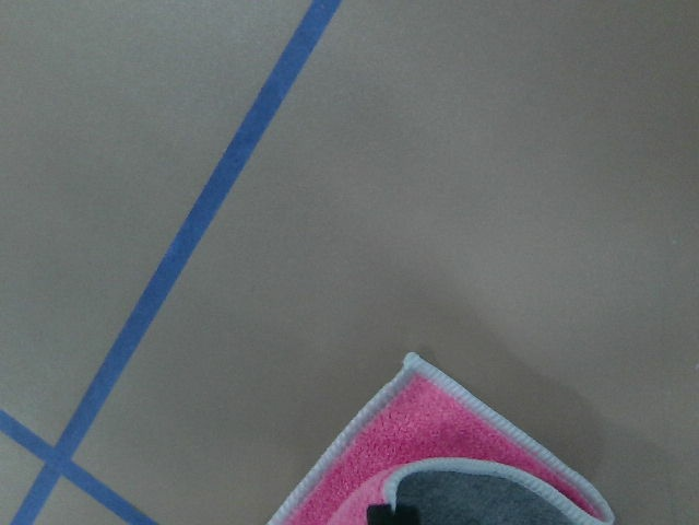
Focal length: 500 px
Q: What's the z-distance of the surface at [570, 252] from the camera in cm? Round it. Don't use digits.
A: twenty centimetres
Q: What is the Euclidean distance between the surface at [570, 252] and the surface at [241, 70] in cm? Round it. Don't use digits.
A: fifteen centimetres
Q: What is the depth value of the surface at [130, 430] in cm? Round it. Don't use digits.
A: twenty-four centimetres
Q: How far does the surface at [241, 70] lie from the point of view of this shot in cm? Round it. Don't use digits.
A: twenty-one centimetres
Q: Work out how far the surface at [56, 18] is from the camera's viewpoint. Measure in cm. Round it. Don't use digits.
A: twenty-two centimetres
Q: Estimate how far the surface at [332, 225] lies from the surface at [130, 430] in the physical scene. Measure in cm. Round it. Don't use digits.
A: fourteen centimetres
